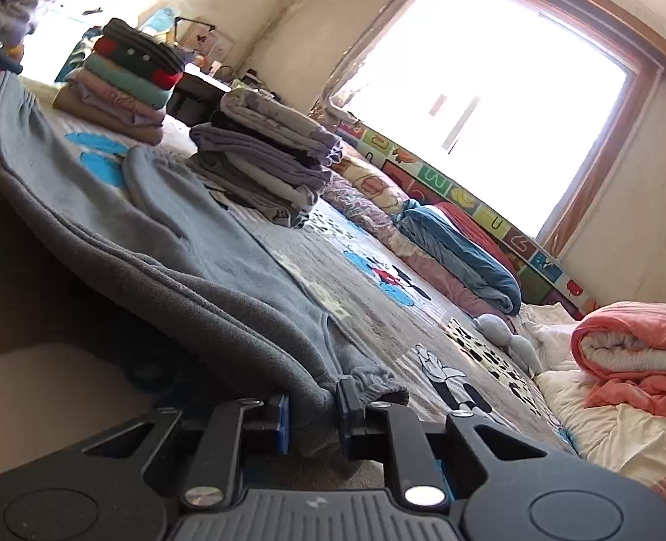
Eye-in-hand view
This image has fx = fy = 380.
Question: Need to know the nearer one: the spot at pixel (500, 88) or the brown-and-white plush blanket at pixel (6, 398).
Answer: brown-and-white plush blanket at pixel (6, 398)

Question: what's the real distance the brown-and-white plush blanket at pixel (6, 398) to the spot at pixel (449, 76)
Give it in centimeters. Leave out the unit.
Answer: 222

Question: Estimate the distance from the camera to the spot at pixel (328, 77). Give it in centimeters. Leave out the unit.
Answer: 203

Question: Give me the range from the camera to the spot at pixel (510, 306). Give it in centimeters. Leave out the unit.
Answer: 123

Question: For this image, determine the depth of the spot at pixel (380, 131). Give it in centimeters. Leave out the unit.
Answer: 195

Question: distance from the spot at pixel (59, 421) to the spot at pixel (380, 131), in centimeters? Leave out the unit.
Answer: 204

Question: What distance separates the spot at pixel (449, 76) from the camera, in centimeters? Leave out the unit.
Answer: 183

